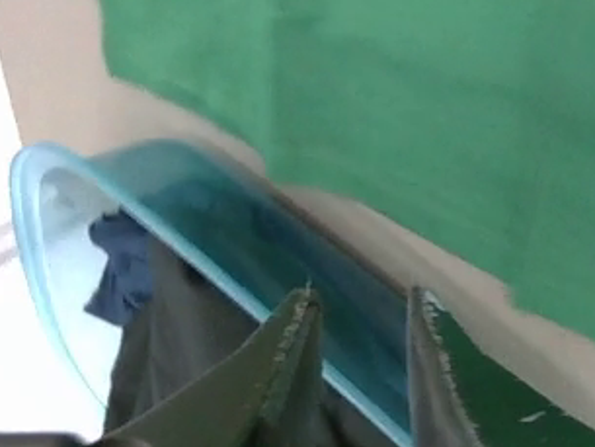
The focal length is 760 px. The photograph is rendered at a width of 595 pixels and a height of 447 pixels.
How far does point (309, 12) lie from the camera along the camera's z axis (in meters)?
0.297

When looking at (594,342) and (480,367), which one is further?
(594,342)

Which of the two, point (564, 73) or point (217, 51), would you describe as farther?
point (217, 51)

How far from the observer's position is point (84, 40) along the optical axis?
44.6cm

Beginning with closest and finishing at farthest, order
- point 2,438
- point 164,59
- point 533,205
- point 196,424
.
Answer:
point 2,438 < point 196,424 < point 533,205 < point 164,59

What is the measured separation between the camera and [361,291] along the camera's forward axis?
0.337 meters

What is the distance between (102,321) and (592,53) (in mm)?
364

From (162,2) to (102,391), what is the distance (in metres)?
0.270

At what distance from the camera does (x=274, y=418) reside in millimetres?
86

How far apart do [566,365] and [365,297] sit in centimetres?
9.0

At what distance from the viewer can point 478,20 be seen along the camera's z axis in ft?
0.793

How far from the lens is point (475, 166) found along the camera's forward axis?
0.273 meters

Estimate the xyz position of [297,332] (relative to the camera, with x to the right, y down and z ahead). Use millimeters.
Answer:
(0, 17, 118)

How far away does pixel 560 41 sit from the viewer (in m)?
0.223

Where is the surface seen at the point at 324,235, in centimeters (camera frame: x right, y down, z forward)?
(1.4, 0.5, 36.1)

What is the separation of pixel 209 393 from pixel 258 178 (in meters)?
0.287

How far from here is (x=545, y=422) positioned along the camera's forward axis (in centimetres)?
8.2

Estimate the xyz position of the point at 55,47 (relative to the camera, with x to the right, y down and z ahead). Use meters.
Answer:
(-0.148, -0.108, 0.478)

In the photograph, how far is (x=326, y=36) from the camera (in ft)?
0.972

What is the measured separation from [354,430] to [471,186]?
0.112 metres

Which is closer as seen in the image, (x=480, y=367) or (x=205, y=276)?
(x=480, y=367)

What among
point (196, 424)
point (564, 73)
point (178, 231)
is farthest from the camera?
point (178, 231)

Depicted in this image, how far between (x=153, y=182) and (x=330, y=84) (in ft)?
0.348
